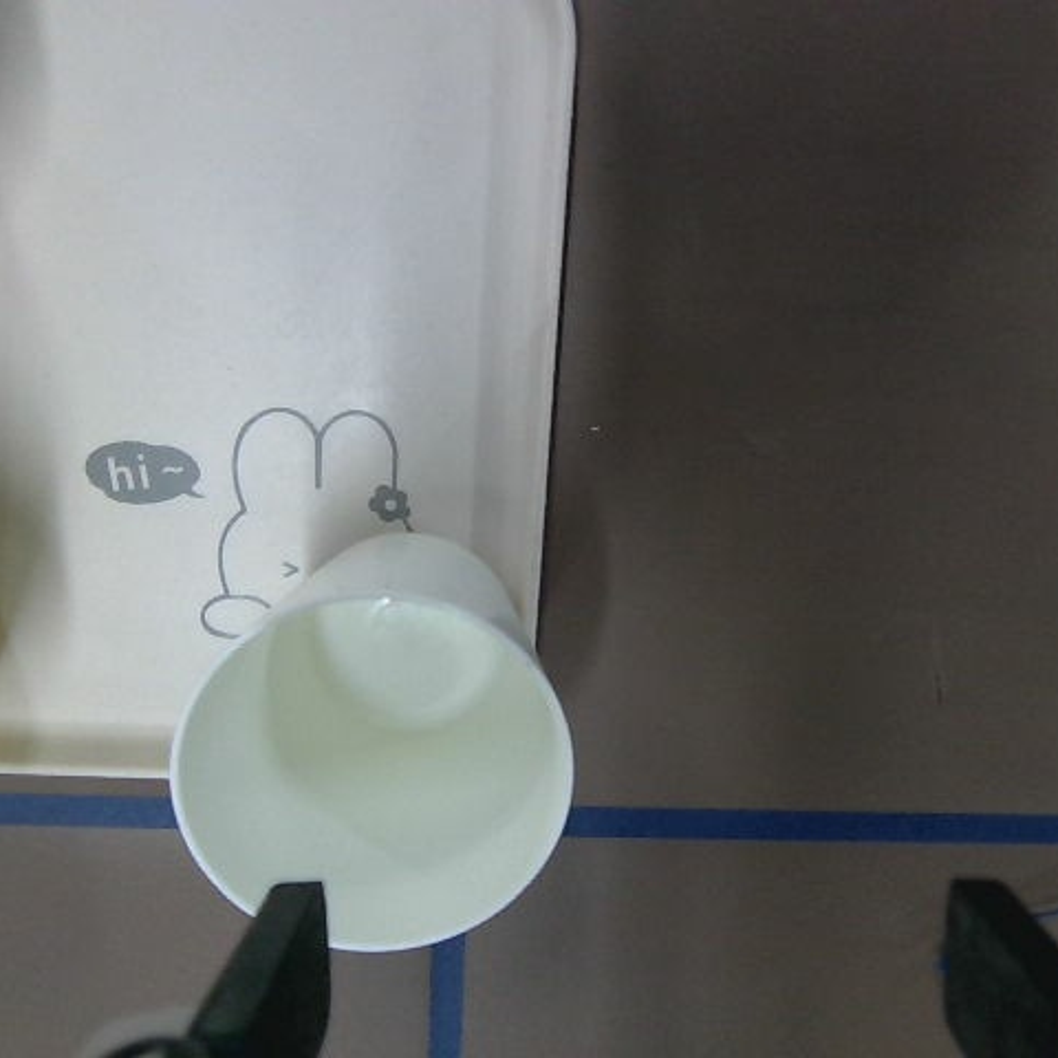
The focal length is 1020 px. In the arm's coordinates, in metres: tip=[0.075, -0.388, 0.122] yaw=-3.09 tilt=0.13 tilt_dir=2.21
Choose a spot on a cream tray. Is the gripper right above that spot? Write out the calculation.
Cream tray: pixel (300, 265)
Where the gripper would land: (581, 639)
Gap right in the picture ~ -0.068 m
Gap up in the picture ~ 0.103 m
Picture right, in the arm's axes = (cos(yaw), sin(yaw)) = (cos(-3.09), sin(-3.09)) = (-0.999, -0.052)
Picture up, in the arm's axes = (-sin(yaw), cos(yaw)) = (0.052, -0.999)
Move = gap right * picture right + gap up * picture up = -0.068 * (-0.999, -0.052) + 0.103 * (0.052, -0.999) = (0.073, -0.099) m
New position = tip + move = (0.075, -0.388) + (0.073, -0.099) = (0.148, -0.487) m
Distance to move = sqrt(0.073**2 + (-0.099)**2) = 0.123 m
Lined up (within 0.02 m)? 0.123 >= 0.02, so no
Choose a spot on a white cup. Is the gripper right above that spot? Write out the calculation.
White cup: pixel (375, 781)
Where the gripper would land: (581, 639)
Gap right in the picture ~ -0.055 m
Gap up in the picture ~ -0.025 m
Picture right, in the arm's axes = (cos(yaw), sin(yaw)) = (cos(-3.09), sin(-3.09)) = (-0.999, -0.052)
Picture up, in the arm's axes = (-sin(yaw), cos(yaw)) = (0.052, -0.999)
Move = gap right * picture right + gap up * picture up = -0.055 * (-0.999, -0.052) + (-0.025) * (0.052, -0.999) = (0.054, 0.028) m
New position = tip + move = (0.075, -0.388) + (0.054, 0.028) = (0.129, -0.360) m
Distance to move = sqrt(0.054**2 + 0.028**2) = 0.061 m
Lined up (within 0.02 m)? 0.061 >= 0.02, so no
